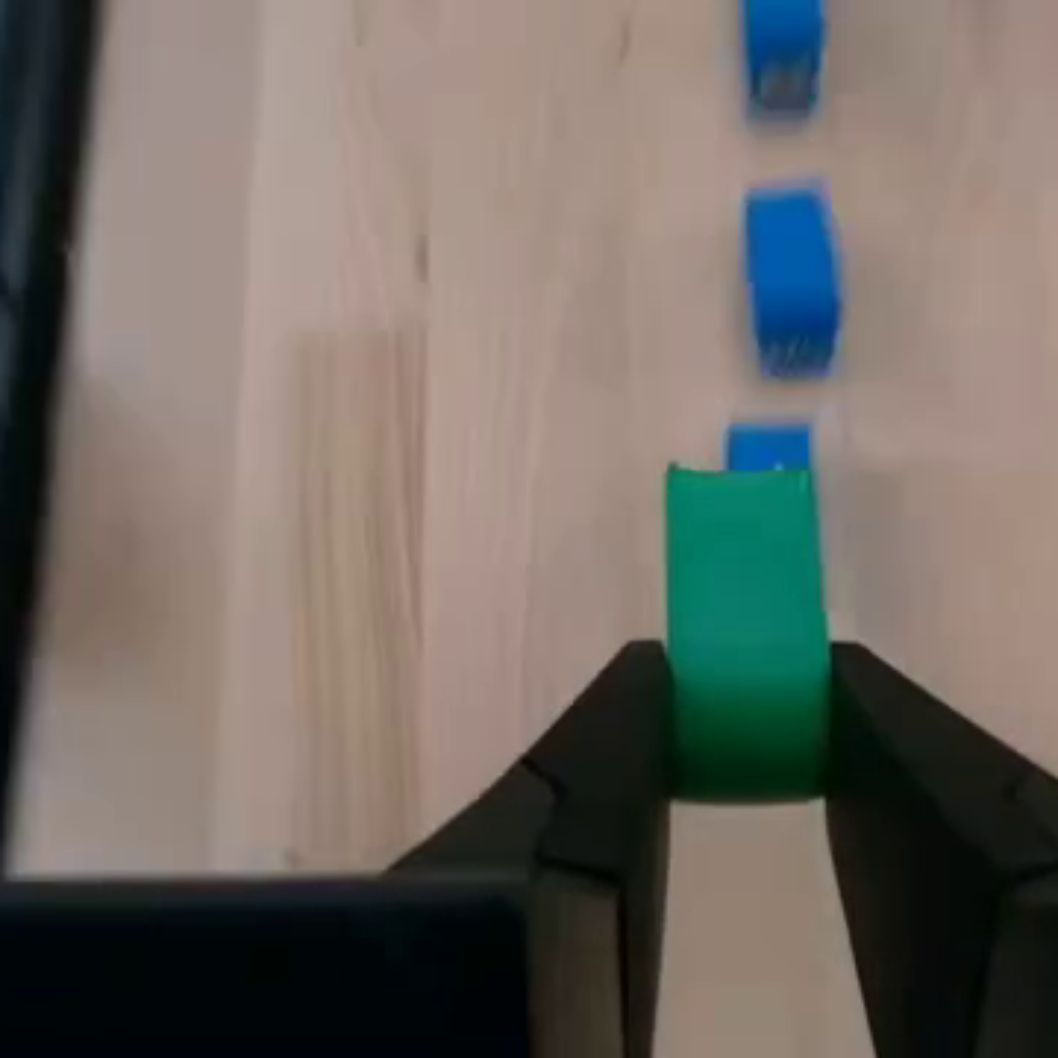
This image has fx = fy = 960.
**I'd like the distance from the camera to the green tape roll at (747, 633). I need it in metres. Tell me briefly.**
The green tape roll at (747, 633) is at a depth of 0.098 metres.

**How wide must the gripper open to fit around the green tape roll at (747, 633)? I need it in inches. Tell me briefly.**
The green tape roll at (747, 633) is approximately 0.6 inches in width.

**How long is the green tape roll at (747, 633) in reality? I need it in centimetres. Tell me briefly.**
The real-world length of the green tape roll at (747, 633) comes to approximately 3.5 centimetres.

